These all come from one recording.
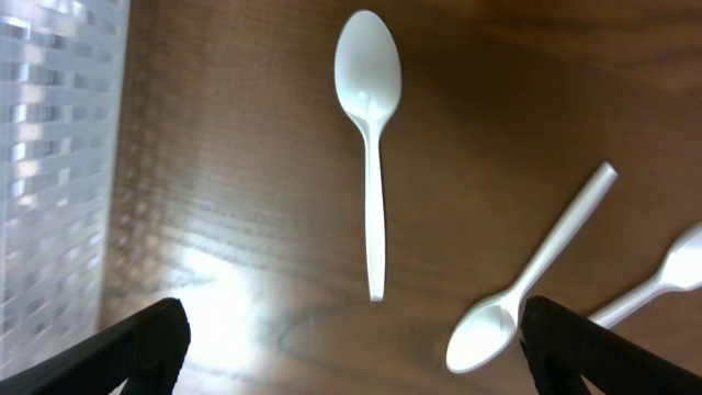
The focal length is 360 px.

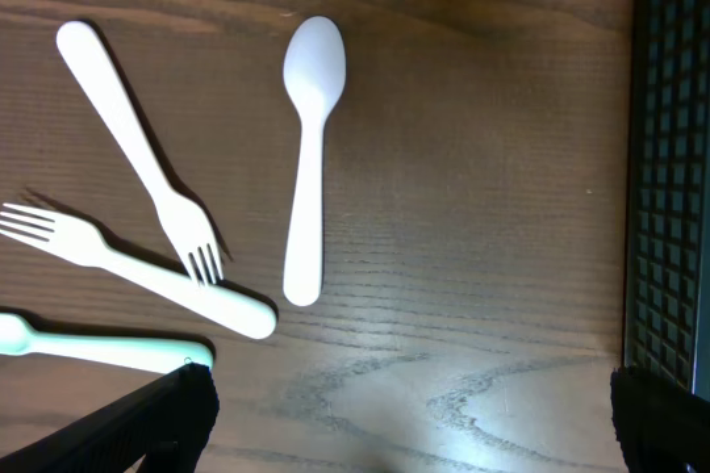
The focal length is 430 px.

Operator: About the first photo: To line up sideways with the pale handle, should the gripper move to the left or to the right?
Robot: right
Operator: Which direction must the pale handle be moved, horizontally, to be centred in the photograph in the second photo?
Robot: right
